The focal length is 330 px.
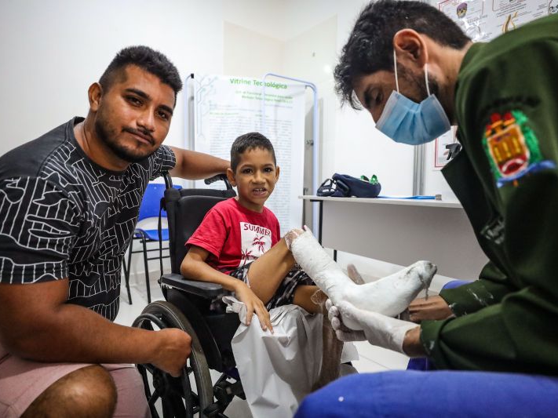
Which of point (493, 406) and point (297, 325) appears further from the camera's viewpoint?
point (297, 325)

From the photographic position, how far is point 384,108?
2.65 ft

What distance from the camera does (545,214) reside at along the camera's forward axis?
420 millimetres

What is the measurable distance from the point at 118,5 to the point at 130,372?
9.61ft

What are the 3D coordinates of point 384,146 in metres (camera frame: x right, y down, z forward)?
(0.88, -0.52, 2.74)

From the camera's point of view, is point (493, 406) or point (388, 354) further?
point (388, 354)

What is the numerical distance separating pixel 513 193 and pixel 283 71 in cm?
376

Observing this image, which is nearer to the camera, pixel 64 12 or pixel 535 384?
pixel 535 384

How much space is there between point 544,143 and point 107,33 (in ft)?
10.2

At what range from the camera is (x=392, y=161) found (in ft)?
8.84

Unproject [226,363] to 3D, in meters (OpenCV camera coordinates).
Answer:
(-0.16, 0.46, 0.97)

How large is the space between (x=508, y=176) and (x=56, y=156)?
0.94 metres

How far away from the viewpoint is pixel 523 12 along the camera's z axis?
6.47 feet

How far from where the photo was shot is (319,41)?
3360 millimetres

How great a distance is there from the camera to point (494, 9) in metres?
2.09

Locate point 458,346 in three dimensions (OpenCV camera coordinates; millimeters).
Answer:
(275, 211, 510)

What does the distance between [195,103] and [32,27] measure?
1237 mm

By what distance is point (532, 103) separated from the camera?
1.41ft

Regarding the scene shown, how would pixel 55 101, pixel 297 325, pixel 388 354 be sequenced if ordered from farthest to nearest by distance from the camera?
pixel 55 101 → pixel 388 354 → pixel 297 325

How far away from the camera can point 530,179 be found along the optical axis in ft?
1.36

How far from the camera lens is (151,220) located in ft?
9.43

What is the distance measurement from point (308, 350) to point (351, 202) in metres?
1.53

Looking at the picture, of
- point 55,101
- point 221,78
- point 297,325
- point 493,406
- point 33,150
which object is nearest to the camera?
point 493,406
